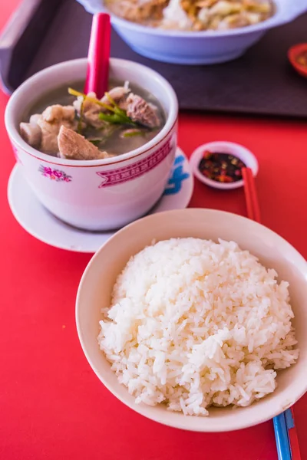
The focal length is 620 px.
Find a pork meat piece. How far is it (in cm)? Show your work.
Position in the image: (47, 127)
Endpoints: (28, 142), (74, 108)
Span in pixels = sqrt((74 - 28)^2 + (142 - 108)^2) = 57 px
Physical span: about 4.4 cm
Depth = focal length * physical span / span in pixels = 620 * 4.4 / 57 = 47.9 cm
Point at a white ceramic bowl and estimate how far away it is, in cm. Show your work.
Position in the image: (96, 178)
Endpoints: (27, 80), (148, 210)
Span in pixels = sqrt((148 - 27)^2 + (210 - 80)^2) = 178 px
Physical span: about 13.3 cm
Depth = focal length * physical span / span in pixels = 620 * 13.3 / 178 = 46.3 cm
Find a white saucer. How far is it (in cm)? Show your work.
Position in the image: (78, 237)
Endpoints: (17, 220), (192, 191)
Span in pixels = sqrt((192 - 17)^2 + (220 - 191)^2) = 177 px
Physical span: about 14.4 cm
Depth = focal length * physical span / span in pixels = 620 * 14.4 / 177 = 50.4 cm
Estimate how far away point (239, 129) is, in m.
0.611
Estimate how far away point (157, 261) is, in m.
0.451
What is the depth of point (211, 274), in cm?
43.5
